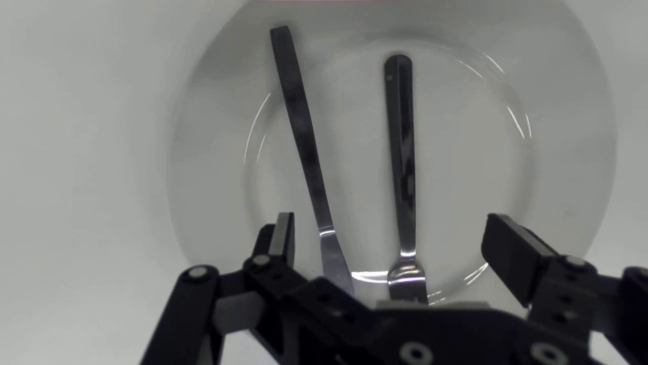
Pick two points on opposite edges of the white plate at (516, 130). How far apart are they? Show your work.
Real span ≈ 25.7 cm
Edges: (171, 152), (614, 157)
Apparent span = √((614 − 171)² + (157 − 152)²) = 443 px
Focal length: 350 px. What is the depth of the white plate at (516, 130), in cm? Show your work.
Depth = focal length × real span ÷ apparent span = 350 × 25.7 ÷ 443 = 20.3 cm
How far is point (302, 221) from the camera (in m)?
0.223
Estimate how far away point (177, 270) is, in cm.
23.3
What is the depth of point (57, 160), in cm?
21.0
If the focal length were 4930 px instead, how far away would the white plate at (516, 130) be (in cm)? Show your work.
Depth = focal length × real span ÷ apparent span = 4930 × 25.7 ÷ 443 = 286.0 cm
